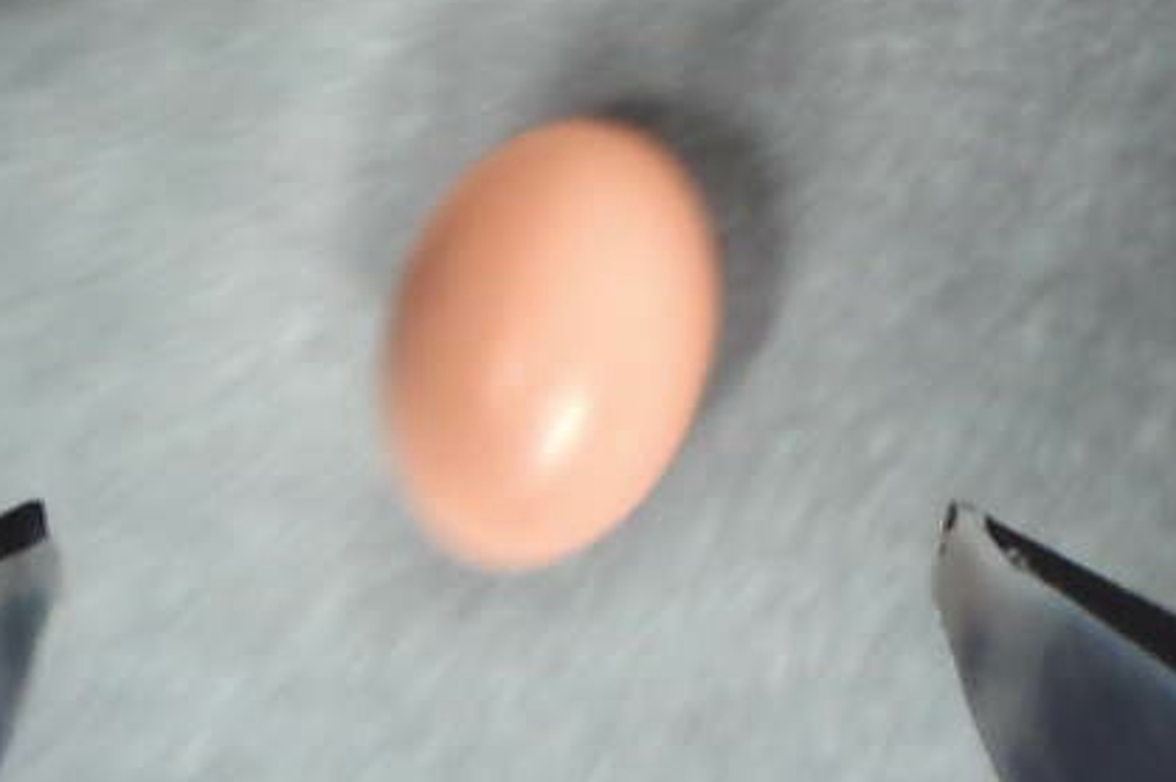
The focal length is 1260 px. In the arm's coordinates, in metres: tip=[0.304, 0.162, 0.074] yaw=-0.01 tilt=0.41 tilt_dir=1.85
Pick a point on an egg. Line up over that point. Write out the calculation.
Egg: at (552, 330)
Where the gripper would land: (528, 496)
Error right in the image ~ 0.003 m
Error up in the image ~ 0.021 m
Image right, in the arm's axes = (cos(yaw), sin(yaw)) = (cos(-0.01), sin(-0.01)) = (1.000, -0.010)
Image up, in the arm's axes = (-sin(yaw), cos(yaw)) = (0.010, 1.000)
Move = error right * image right + error up * image up = 0.003 * (1.000, -0.010) + 0.021 * (0.010, 1.000) = (0.003, 0.021) m
Target = tip + move = (0.304, 0.162) + (0.003, 0.021) = (0.307, 0.183) m
Distance to move = sqrt(0.003**2 + 0.021**2) = 0.021 m
Already lined up (within 0.02 m)? 0.021 >= 0.02, so no
